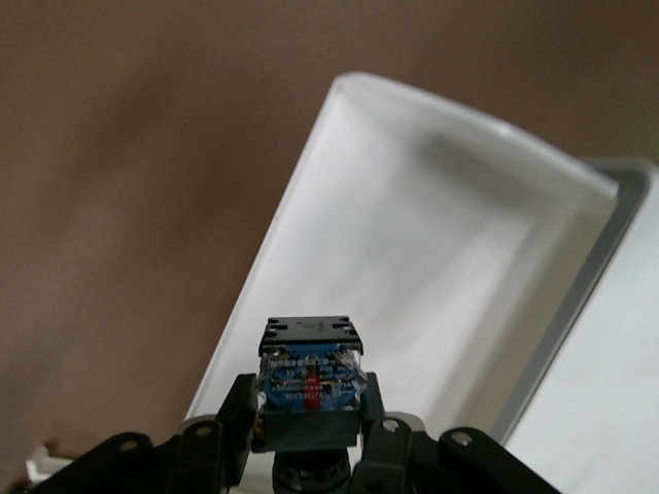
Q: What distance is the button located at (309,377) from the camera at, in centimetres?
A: 12.9
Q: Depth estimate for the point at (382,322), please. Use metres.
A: 0.243
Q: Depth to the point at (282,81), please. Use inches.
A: 15.9
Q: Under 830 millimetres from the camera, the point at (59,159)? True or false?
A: True.
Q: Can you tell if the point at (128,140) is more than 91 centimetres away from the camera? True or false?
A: False.
